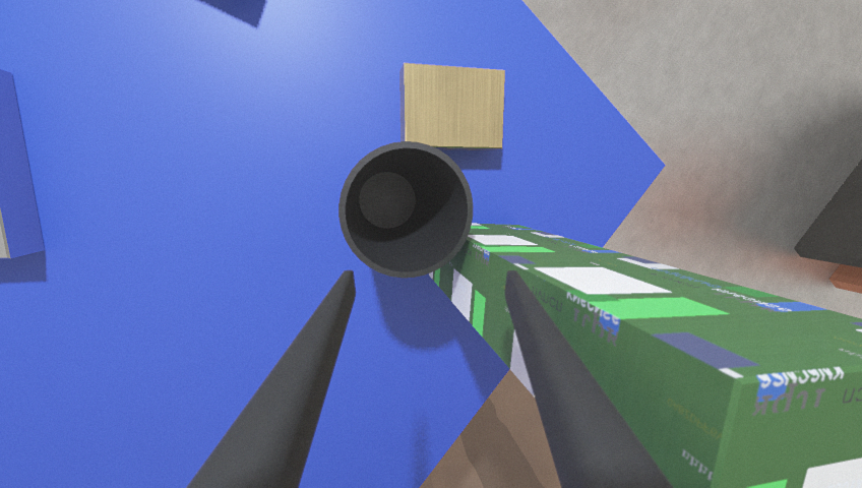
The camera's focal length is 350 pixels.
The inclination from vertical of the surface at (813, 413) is 90°.
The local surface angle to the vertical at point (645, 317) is 0°.
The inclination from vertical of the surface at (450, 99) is 90°.
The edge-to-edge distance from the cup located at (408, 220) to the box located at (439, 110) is 1.2 centimetres.
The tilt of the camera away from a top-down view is 17°.
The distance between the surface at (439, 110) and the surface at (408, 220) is 7.8 centimetres.
